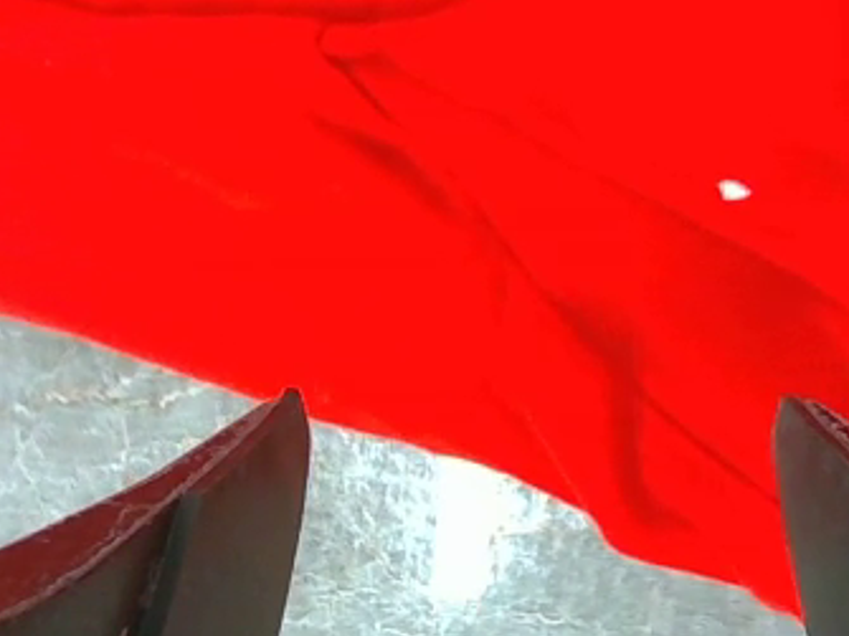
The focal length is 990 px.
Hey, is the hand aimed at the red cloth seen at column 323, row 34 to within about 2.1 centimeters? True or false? False.
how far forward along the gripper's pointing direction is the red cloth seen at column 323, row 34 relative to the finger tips 11.1 centimeters.
